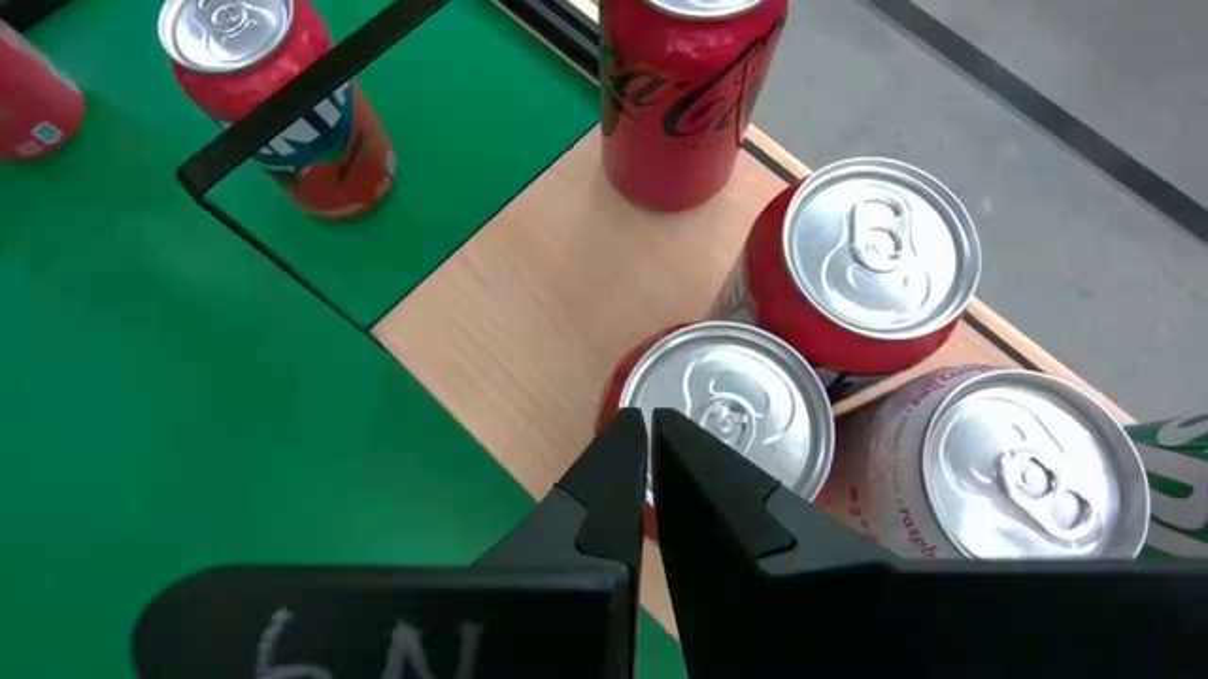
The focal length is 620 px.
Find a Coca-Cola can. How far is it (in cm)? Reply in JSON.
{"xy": [689, 85], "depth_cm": 20.8}
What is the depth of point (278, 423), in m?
0.320
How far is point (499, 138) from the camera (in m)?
0.364
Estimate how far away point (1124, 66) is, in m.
1.356
